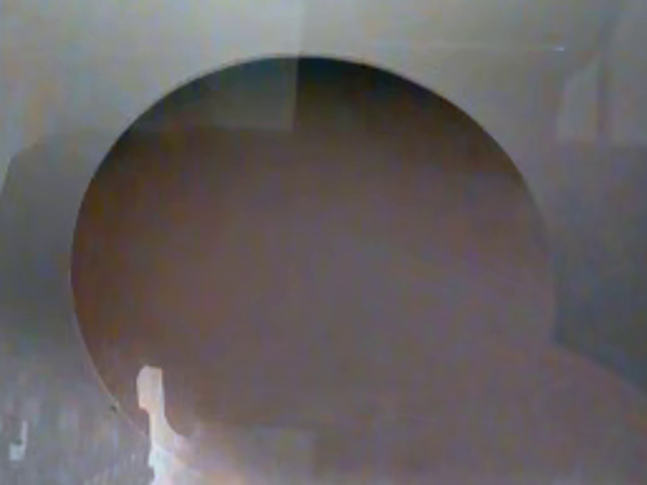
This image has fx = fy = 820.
Question: What's the distance to the point at [66, 208] from the camera position in m?
Answer: 0.078 metres

Question: From the camera, how far is the point at [44, 392] in m?
Answer: 0.085 metres

Question: Report the point-to-point distance between the point at [635, 236] and the point at [44, 392]. Answer in m.
Answer: 0.060 metres

